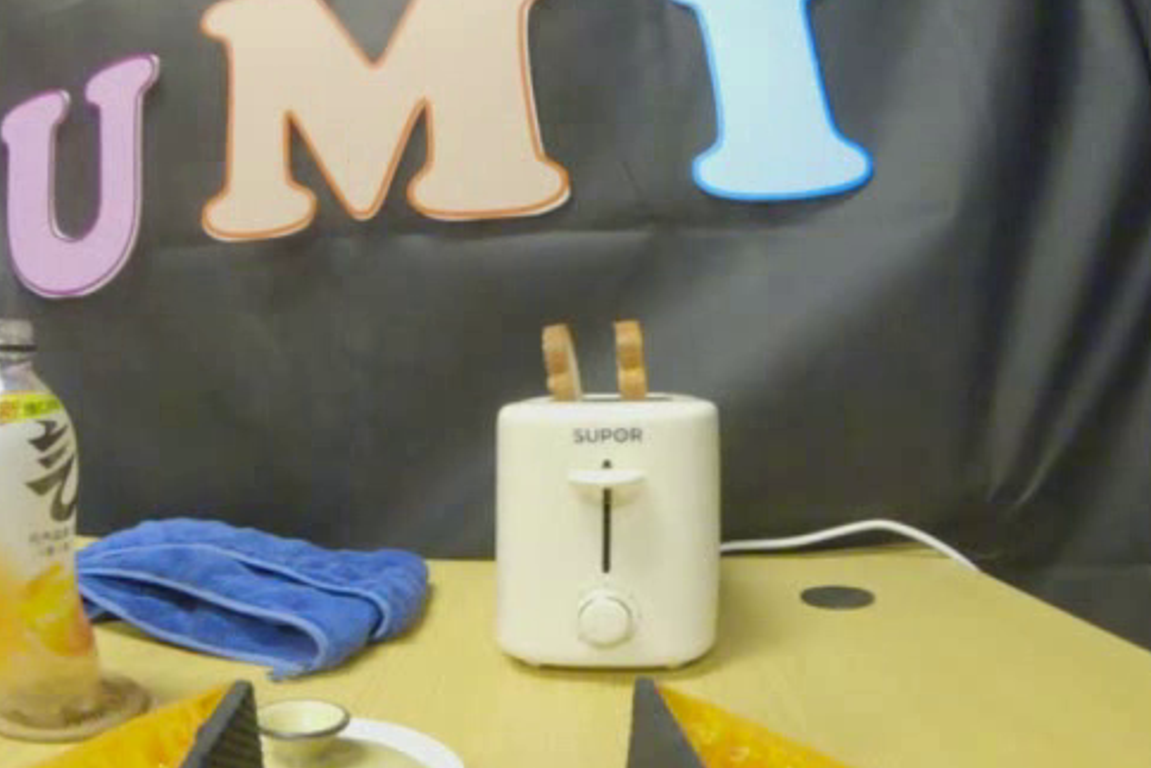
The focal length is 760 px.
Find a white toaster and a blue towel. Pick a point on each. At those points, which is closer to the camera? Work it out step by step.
White toaster: pixel (607, 462), depth ≈ 41.1 cm
Blue towel: pixel (267, 600), depth ≈ 45.5 cm
Compare the depths: 41.1 < 45.5
Closer: white toaster
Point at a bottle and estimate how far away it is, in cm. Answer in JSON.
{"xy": [3, 438], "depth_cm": 29.3}
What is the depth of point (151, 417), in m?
0.777
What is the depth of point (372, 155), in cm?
72.6
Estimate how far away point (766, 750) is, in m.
0.112
